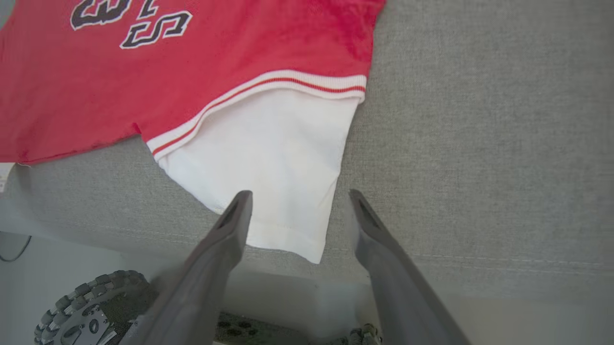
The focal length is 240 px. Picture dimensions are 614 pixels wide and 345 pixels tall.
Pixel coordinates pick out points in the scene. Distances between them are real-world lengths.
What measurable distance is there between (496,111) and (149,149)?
0.779 ft

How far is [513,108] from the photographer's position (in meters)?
0.127

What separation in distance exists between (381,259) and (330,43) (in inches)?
5.21

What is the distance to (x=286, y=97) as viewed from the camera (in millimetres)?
148

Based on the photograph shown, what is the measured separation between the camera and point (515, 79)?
12.7cm

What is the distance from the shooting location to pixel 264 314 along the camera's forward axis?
44.0cm

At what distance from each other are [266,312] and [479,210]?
428 millimetres

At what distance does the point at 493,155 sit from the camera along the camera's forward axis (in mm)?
130

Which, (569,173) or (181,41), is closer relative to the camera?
(569,173)

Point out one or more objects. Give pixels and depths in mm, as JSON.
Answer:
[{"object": "white sleeve", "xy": [268, 158], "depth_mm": 158}]

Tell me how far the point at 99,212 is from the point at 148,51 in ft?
0.503

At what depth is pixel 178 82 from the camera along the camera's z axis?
0.585 feet

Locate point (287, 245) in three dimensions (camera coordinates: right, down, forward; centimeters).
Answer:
(-1.3, 5.3, 16.7)

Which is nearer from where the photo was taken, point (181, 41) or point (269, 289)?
point (181, 41)

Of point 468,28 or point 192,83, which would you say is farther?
point 192,83

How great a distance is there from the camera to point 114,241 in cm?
22.2

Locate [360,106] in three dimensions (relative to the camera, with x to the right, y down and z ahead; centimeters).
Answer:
(3.3, -3.9, 14.4)

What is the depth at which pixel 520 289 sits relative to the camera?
0.464 ft
